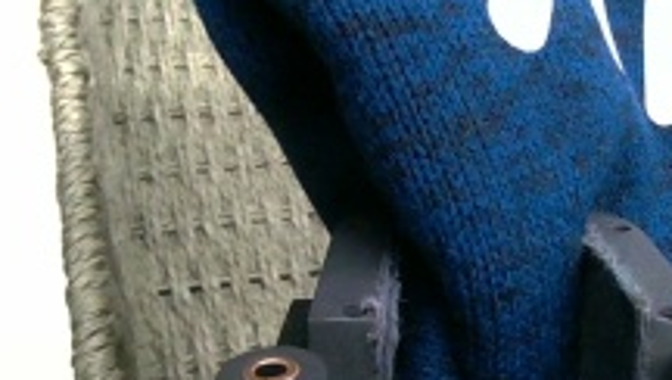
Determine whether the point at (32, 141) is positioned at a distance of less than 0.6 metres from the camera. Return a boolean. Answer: True
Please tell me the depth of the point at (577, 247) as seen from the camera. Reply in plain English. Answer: The estimated depth of the point at (577, 247) from the camera is 8.9 centimetres.
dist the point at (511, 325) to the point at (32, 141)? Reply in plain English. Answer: From the point at (511, 325) to the point at (32, 141) it is 23.5 centimetres.
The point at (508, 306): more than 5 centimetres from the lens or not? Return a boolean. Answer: True
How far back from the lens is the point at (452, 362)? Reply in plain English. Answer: The point at (452, 362) has a depth from the camera of 8.9 centimetres.
